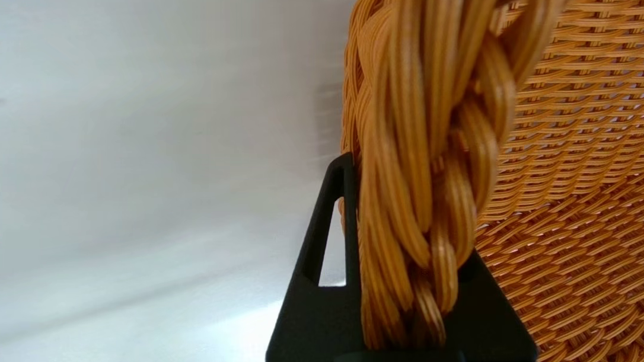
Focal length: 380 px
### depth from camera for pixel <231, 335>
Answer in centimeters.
Around 26.2 centimeters.

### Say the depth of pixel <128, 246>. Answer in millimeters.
Its depth is about 188 millimeters.

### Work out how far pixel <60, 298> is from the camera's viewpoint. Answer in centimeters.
I'd estimate 19.3 centimeters.

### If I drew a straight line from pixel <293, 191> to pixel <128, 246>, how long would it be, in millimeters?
Approximately 82 millimeters.

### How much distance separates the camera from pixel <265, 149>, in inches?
Roughly 7.1 inches from the viewpoint.

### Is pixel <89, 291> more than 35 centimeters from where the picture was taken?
no

